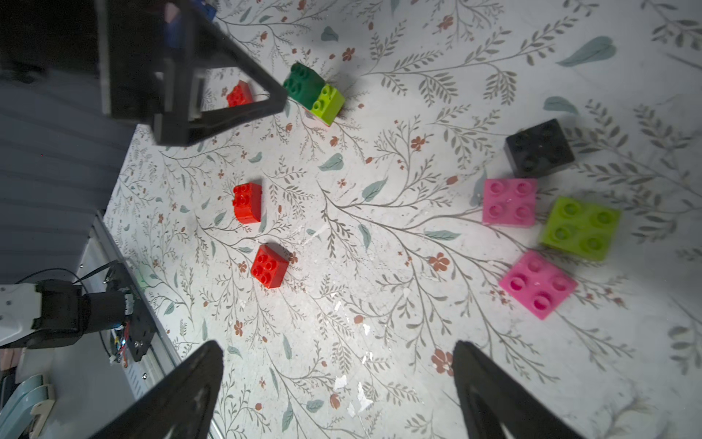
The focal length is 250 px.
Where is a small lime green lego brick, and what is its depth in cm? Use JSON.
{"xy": [581, 226], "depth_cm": 15.8}
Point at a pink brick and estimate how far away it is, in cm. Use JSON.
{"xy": [537, 284], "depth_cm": 16.4}
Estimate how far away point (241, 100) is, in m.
0.359
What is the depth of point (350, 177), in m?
0.271
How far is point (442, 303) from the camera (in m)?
0.209
